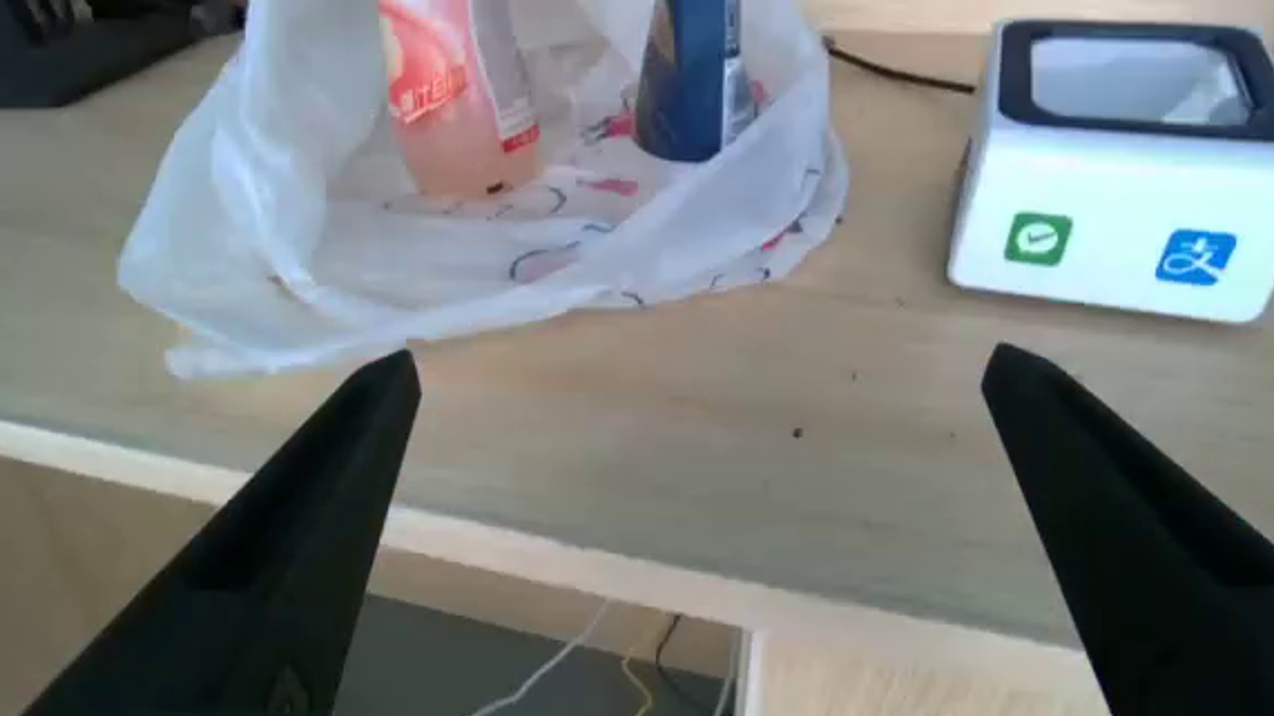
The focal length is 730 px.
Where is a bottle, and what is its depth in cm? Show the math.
Position in the image: (460, 90)
Edges: (389, 103), (528, 89)
Apparent size = √((528 - 389)² + (103 - 89)²) = 140 px
True size ≈ 6.3 cm
Distance = focal length × true size / apparent size = 730 × 6.3 / 140 = 32.9 cm
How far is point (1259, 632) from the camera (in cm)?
7.1
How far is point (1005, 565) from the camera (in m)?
0.183
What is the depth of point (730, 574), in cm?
18.3
